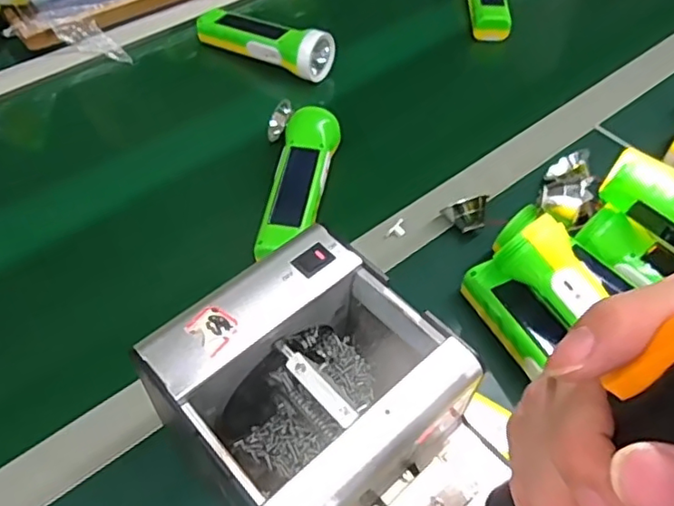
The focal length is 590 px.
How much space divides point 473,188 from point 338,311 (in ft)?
0.818

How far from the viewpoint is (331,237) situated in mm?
332

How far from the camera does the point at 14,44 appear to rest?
0.694 metres

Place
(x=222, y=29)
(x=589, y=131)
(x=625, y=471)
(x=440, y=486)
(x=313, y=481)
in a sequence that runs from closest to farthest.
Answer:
1. (x=625, y=471)
2. (x=313, y=481)
3. (x=440, y=486)
4. (x=589, y=131)
5. (x=222, y=29)

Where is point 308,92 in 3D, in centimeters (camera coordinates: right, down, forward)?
(-3.3, -18.8, 69.1)

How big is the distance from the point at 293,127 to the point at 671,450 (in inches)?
18.24

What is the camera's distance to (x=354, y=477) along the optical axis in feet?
0.833

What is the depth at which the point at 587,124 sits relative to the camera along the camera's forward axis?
2.065 feet

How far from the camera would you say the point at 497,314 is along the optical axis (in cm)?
44.2

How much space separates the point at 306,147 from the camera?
0.542 m

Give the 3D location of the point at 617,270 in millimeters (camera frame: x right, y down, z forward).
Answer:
(218, 14, 474)

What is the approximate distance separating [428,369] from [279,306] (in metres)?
0.080

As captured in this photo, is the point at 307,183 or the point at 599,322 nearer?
the point at 599,322

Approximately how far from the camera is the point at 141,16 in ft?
2.369

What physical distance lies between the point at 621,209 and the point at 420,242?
157mm

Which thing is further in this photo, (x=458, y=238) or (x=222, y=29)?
(x=222, y=29)

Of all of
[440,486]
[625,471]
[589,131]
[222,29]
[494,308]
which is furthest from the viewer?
[222,29]

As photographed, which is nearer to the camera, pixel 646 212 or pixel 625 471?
pixel 625 471

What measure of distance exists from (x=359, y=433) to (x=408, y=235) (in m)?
0.273

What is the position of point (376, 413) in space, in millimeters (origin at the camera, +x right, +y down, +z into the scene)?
(18, 73, 271)

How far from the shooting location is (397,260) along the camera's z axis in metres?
0.508

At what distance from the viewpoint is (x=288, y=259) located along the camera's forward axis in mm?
319

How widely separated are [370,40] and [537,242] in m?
0.624
